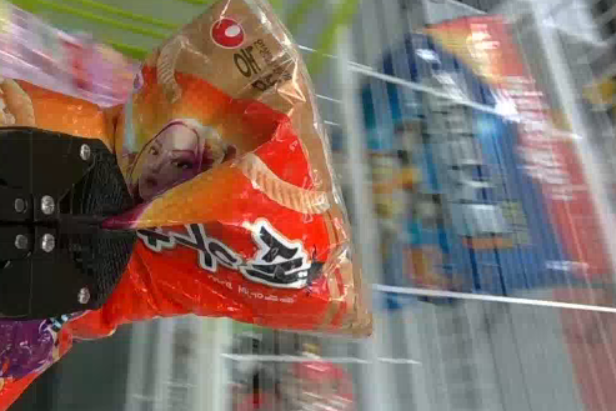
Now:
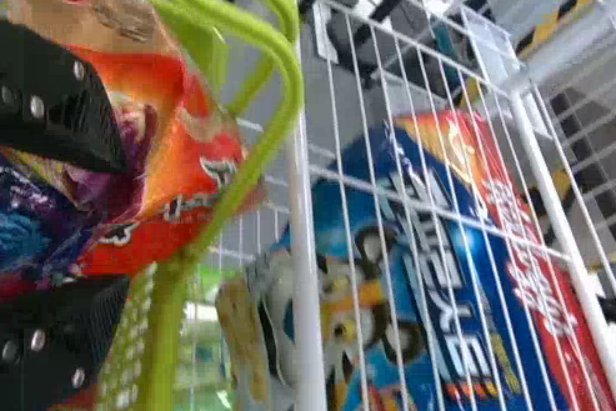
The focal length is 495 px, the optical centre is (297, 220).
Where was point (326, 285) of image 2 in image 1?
[371, 174]
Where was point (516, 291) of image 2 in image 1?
[528, 167]
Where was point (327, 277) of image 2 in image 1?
[372, 168]
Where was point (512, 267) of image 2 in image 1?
[526, 148]
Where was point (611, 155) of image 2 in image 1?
out of view
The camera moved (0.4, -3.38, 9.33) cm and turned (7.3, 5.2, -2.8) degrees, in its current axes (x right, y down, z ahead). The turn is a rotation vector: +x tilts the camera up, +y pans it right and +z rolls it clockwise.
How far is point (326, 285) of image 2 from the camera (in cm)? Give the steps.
Same point in image 1: (371, 174)
Lens distortion: small
With the camera's turn undone = (371, 174) rotated by (-7.3, -5.2, 2.8) degrees = (326, 240)
Parallax in y = 240 - 285 = -45 px
Pixels from centre = 240 - 220 = 20 px
Depth = (focal length × move down - pixels from centre × move ahead) / parallax = (495 × (-3.38) - 20 × 9.33) / (-45) = (-1673.1 - 186.6) / (-45) = -1859.7 / (-45) = 41.3 cm
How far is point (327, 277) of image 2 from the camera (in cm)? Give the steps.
Same point in image 1: (372, 168)
Lens distortion: small
With the camera's turn undone = (372, 168) rotated by (-7.3, -5.2, 2.8) degrees = (327, 234)
Parallax in y = 234 - 277 = -43 px
Pixels from centre = 234 - 220 = 14 px
Depth = (focal length × move down - pixels from centre × move ahead) / parallax = (495 × (-3.38) - 14 × 9.33) / (-43) = (-1673.1 - 130.62) / (-43) = -1803.72 / (-43) = 41.9 cm
